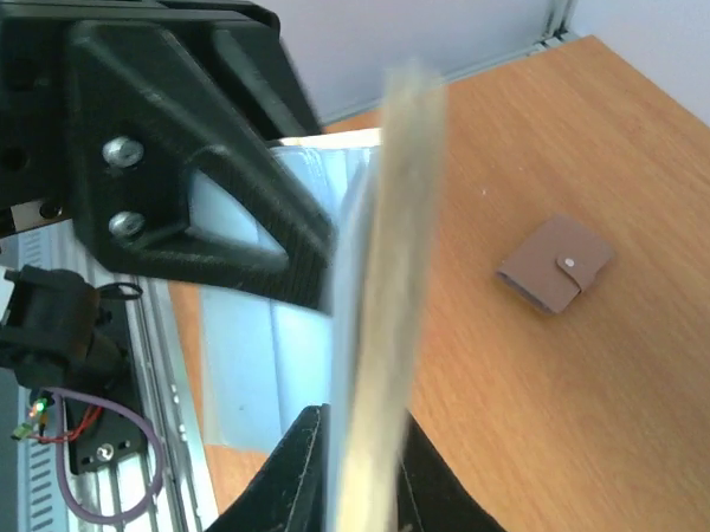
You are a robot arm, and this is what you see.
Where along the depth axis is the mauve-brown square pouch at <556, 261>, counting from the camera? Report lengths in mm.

483 mm

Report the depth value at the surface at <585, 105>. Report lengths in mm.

628 mm

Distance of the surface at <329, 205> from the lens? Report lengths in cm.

10.2 cm

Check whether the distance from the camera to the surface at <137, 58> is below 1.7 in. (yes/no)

no

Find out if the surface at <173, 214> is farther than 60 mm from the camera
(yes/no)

yes

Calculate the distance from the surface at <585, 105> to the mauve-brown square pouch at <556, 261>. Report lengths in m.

0.278 m

